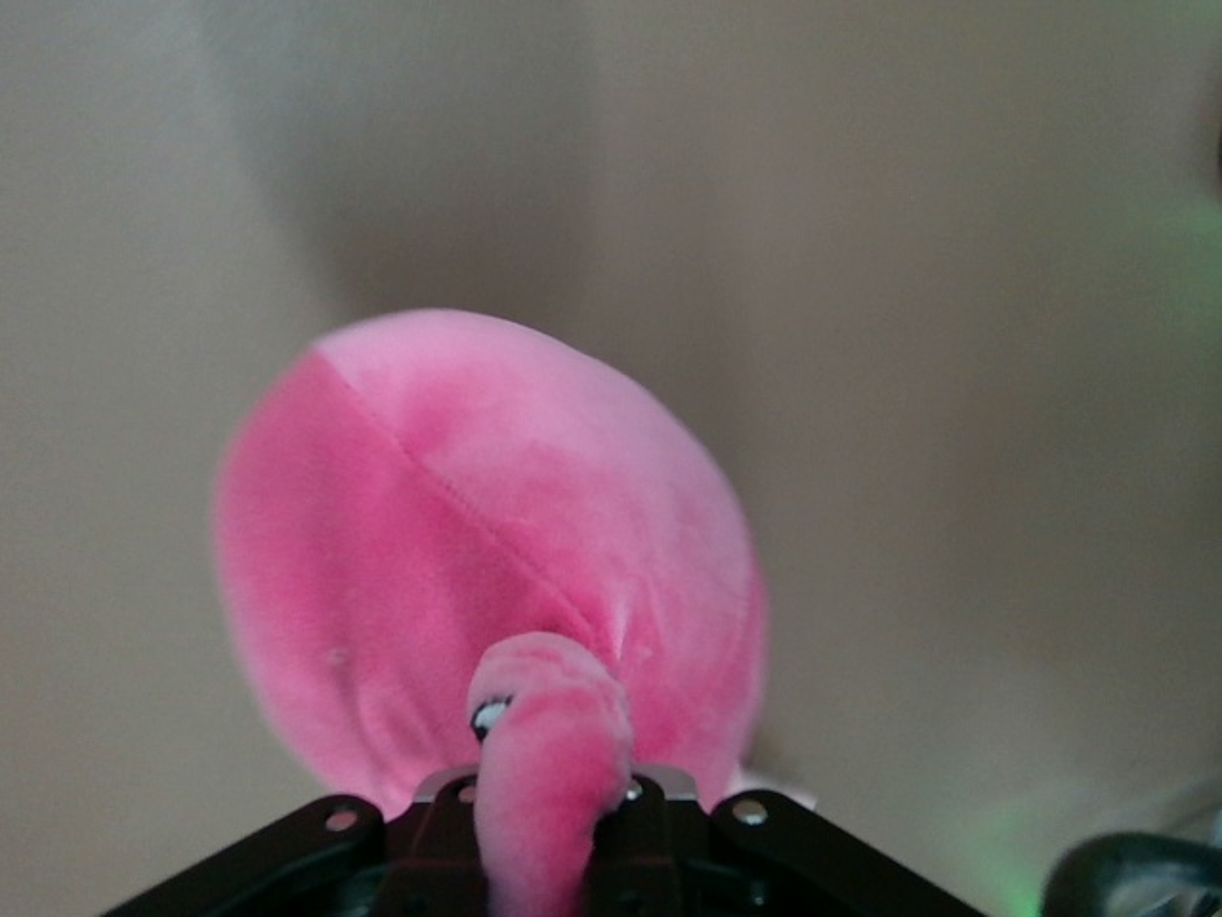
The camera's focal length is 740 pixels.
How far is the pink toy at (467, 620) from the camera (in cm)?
19.6
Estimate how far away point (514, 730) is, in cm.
11.7
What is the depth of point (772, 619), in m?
0.539
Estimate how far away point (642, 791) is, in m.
0.118
